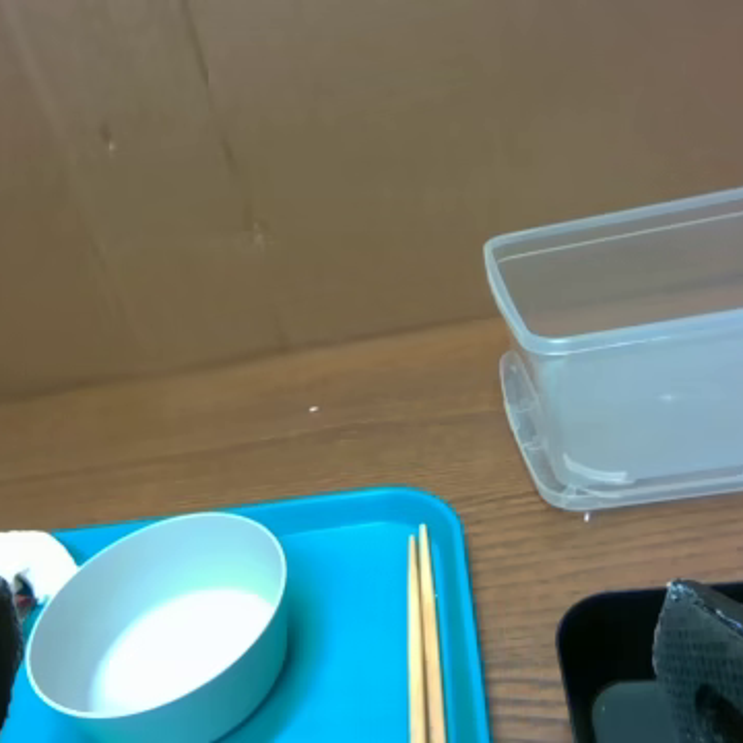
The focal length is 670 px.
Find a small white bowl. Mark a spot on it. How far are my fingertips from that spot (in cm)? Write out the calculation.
Where the fingertips would meet: pixel (333, 614), depth: about 9.5 cm
Small white bowl: pixel (159, 630), depth: about 34.8 cm
Forward = object depth - fingertip depth = 34.8 - 9.5 = 25.3 cm
Right of the fingertips: about -9.1 cm
Down from the fingertips: about 10.2 cm
Total distance = sqrt(forward^2 + right^2 + down^2) = sqrt(25.3^2 + (-9.1)^2 + 10.2^2) = 28.8 cm
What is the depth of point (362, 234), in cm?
59.7
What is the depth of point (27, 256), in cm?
63.9
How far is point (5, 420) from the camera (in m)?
0.675
